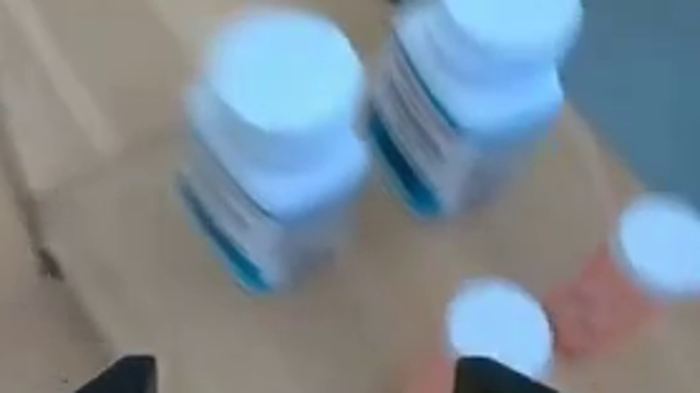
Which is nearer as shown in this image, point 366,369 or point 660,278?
point 660,278

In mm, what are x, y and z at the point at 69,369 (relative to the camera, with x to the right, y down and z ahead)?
(-103, 63, 285)

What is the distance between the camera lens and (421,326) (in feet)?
0.890

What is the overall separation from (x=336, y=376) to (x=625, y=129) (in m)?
1.359

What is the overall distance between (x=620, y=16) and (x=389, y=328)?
152.8 centimetres

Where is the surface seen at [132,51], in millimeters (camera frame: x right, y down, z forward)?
(-99, -65, 364)

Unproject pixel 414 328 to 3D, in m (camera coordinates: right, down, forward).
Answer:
(0.020, 0.043, 0.270)

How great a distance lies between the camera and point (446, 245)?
0.945 ft

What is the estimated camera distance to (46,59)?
13.90 inches

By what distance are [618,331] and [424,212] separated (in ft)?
0.237

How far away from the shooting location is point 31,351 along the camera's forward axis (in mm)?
286

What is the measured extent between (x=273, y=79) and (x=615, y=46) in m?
1.519

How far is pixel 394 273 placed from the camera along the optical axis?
279 millimetres

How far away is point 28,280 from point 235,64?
0.146 meters

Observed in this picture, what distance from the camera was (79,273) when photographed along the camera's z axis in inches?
10.17

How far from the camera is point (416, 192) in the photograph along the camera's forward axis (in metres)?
0.284

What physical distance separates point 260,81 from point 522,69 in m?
0.074

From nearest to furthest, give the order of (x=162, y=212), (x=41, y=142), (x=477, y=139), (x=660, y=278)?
(x=660, y=278), (x=477, y=139), (x=162, y=212), (x=41, y=142)

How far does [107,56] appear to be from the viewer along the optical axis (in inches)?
14.16

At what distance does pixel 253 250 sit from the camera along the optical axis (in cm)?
24.3

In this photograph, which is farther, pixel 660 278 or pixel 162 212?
pixel 162 212

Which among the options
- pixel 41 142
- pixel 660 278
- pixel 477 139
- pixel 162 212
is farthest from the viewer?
pixel 41 142
